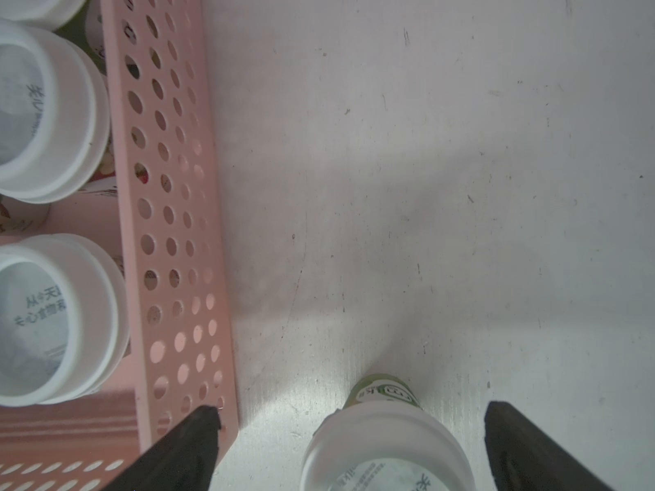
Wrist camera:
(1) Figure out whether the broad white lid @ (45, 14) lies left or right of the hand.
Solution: Left, that's it.
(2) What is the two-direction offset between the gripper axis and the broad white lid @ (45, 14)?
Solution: You'd move 0.136 m to the left and 0.123 m up.
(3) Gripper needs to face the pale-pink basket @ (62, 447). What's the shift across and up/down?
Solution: 0.195 m to the left and 0.109 m down.
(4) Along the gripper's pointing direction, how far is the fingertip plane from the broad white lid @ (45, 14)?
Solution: About 0.095 m along the axis.
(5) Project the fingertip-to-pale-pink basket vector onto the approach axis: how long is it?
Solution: 0.053 m ahead.
